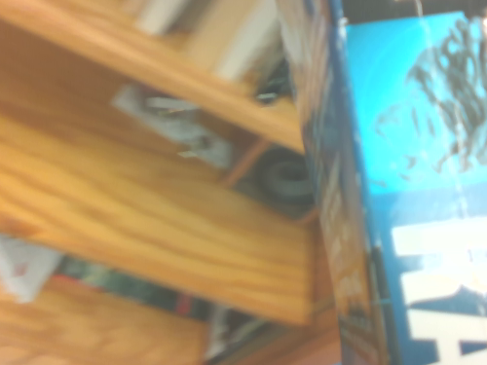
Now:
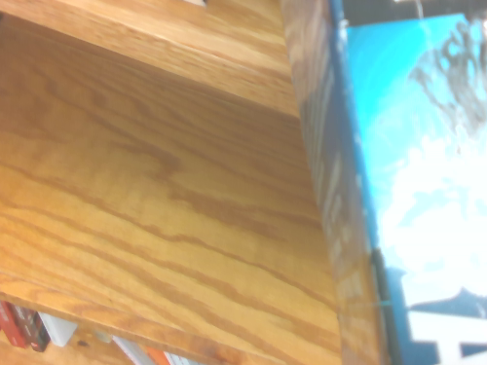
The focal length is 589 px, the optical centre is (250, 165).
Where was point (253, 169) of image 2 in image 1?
[57, 84]
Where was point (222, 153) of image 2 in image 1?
[29, 67]
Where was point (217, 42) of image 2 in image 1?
out of view
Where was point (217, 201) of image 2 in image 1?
[22, 108]
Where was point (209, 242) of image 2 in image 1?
[13, 141]
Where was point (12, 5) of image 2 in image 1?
out of view
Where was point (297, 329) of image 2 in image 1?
[84, 211]
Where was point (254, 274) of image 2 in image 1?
[51, 169]
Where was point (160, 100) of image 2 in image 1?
out of view
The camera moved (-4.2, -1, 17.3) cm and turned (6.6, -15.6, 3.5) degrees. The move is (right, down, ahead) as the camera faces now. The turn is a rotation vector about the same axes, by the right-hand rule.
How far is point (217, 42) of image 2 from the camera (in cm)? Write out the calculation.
In image 1: out of view, so can't triangulate
Depth ≈ 27.8 cm
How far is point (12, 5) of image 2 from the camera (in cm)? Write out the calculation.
In image 1: out of view, so can't triangulate
Depth ≈ 27.4 cm
